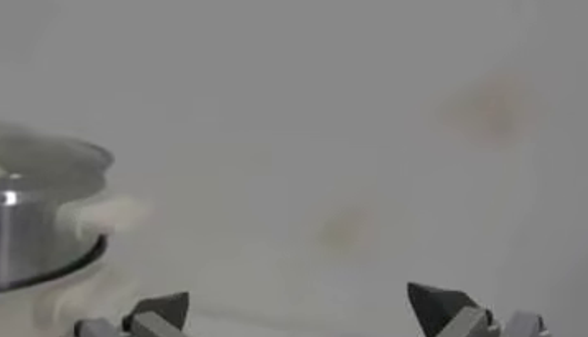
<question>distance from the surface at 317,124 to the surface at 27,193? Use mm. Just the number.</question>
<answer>393</answer>
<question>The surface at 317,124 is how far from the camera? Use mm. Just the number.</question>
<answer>669</answer>
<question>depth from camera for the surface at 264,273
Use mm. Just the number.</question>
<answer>695</answer>
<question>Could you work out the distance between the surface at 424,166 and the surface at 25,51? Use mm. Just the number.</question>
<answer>541</answer>
